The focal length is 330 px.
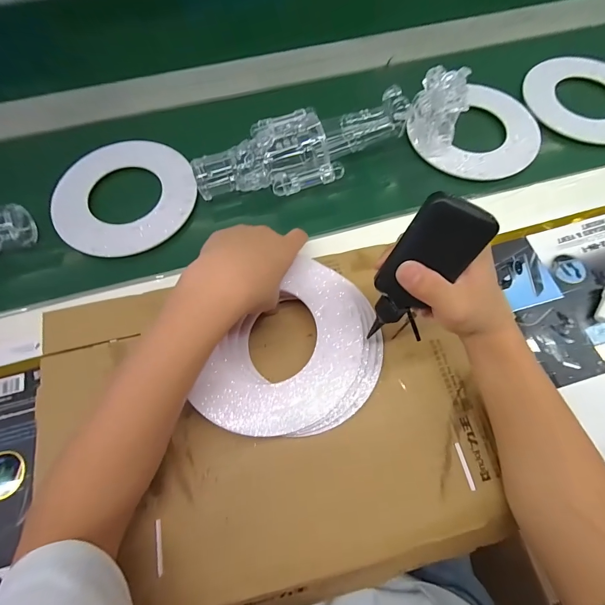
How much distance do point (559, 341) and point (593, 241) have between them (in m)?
0.155

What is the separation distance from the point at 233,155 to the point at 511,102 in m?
0.438

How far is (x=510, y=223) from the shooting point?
0.490 metres

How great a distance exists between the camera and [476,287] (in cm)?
27.0

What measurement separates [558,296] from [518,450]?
0.207 m

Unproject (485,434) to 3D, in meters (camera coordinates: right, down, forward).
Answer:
(0.190, 0.137, 0.345)

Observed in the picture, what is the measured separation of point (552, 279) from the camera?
412 mm

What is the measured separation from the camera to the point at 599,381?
0.365m

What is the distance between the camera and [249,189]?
45.6 centimetres

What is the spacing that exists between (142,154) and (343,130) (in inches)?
11.53

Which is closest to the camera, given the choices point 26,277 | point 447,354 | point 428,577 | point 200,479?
point 200,479

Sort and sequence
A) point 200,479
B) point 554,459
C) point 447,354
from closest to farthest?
point 554,459 < point 200,479 < point 447,354

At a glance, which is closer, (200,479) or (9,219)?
(200,479)

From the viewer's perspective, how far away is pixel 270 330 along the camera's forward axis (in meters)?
0.388

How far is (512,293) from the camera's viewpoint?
405mm

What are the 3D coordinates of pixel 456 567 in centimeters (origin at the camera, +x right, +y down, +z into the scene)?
(21.1, 36.3, 45.4)

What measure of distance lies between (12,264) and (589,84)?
0.913 metres

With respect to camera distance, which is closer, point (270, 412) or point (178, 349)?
point (178, 349)

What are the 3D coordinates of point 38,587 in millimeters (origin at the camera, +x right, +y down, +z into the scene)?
(-172, 185, 216)

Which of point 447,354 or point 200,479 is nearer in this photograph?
point 200,479

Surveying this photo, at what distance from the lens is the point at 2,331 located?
56.0 centimetres

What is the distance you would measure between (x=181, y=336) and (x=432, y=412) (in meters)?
0.268

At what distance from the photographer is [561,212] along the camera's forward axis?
489 mm
